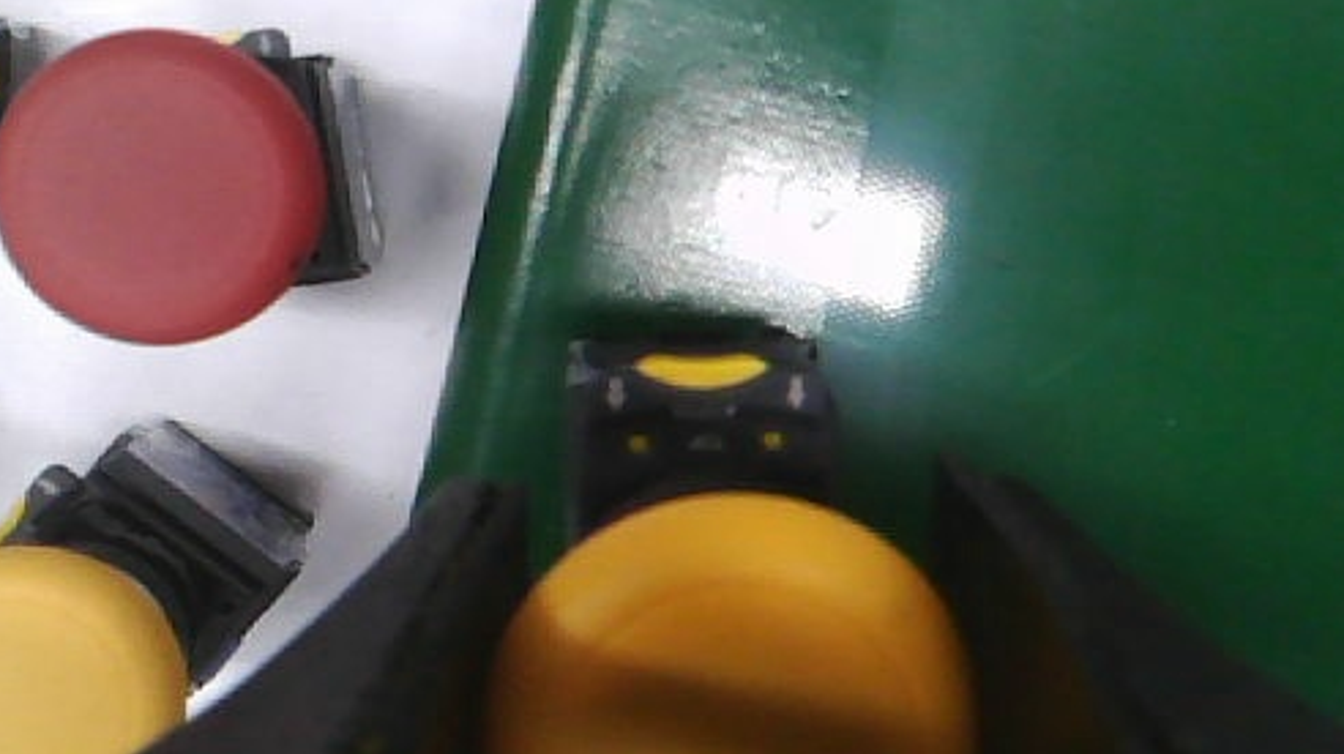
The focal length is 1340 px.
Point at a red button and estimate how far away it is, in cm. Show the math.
Position in the image: (159, 178)
Edges: (12, 259), (301, 115)
Size in pixels = √((301 - 12)² + (259 - 115)²) = 323 px
Actual size ≈ 3.8 cm
Depth = focal length × actual size / size in pixels = 1340 × 3.8 / 323 = 15.8 cm
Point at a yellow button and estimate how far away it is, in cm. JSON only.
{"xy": [25, 670], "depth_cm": 16.3}
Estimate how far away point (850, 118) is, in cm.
17.7
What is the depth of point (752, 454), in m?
0.14
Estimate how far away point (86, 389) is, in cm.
23.4
